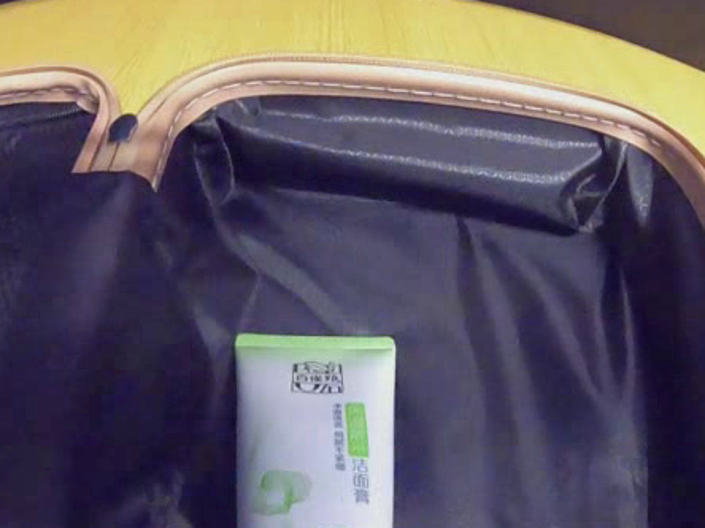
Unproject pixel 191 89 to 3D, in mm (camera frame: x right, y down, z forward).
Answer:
(-58, -76, 174)

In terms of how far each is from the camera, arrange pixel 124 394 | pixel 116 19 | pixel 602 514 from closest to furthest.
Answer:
pixel 124 394, pixel 602 514, pixel 116 19

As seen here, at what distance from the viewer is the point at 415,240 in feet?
0.719

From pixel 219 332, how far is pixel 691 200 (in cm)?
20.7

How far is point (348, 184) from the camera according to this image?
8.49 inches

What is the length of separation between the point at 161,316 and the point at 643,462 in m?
0.198

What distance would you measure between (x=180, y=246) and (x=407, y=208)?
0.102 metres

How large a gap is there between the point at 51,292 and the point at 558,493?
193 millimetres

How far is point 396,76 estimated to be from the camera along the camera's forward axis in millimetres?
189

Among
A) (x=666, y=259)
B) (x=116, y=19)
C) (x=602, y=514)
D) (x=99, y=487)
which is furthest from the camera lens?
(x=116, y=19)

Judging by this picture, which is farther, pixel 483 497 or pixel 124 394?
pixel 483 497

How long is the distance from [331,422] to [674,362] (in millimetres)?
157

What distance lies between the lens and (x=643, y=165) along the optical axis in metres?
0.206

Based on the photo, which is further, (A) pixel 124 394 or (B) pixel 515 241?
(B) pixel 515 241

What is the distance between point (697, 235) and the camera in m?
0.181

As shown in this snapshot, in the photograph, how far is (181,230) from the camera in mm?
177

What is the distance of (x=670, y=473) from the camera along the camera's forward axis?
161mm

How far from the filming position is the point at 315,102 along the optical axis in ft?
0.625

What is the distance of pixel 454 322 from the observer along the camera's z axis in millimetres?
200

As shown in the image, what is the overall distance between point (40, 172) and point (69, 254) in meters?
0.063

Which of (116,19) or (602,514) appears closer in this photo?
(602,514)

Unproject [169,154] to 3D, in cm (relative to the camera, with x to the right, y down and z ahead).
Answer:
(-6.3, -4.6, 16.8)

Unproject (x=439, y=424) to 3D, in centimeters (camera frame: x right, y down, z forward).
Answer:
(3.2, 6.5, 17.4)
